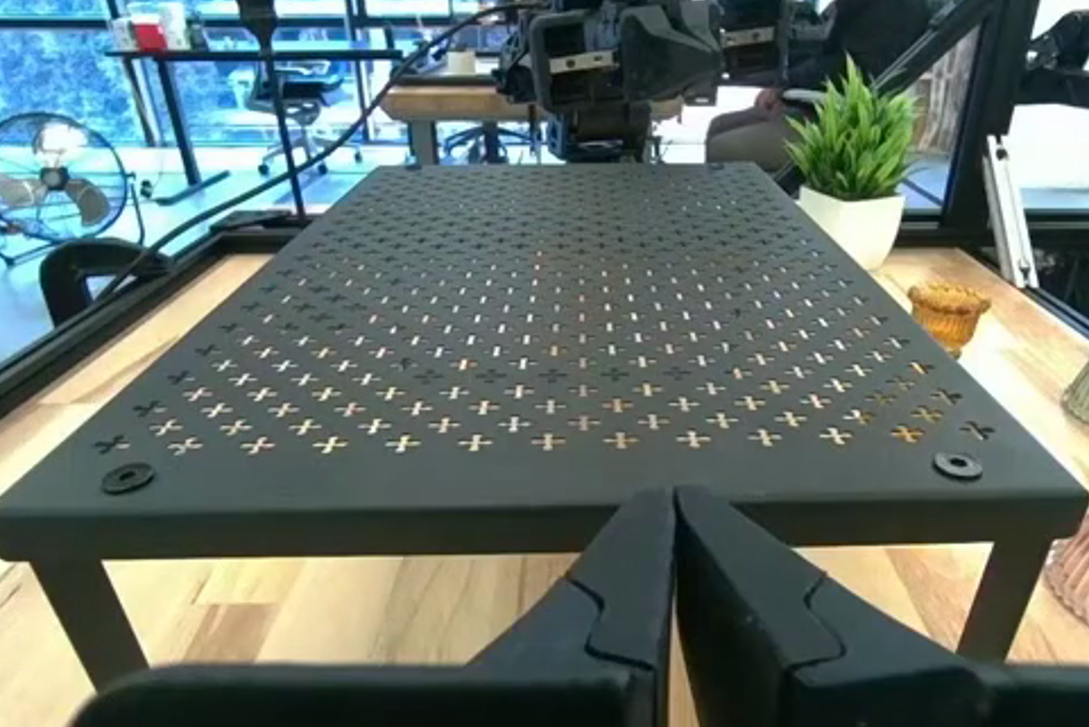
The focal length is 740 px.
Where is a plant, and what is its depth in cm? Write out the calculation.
Pixel: (852, 146)
Endpoints: (816, 115), (906, 169)
Apparent size = sqrt((906 - 816)^2 + (169 - 115)^2) = 105 px
Actual size ≈ 9.7 cm
Distance from the camera = focal length * actual size / apparent size = 740 * 9.7 / 105 = 68.4 cm
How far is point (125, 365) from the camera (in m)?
0.552
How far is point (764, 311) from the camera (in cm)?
24.2
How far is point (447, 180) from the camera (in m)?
0.402
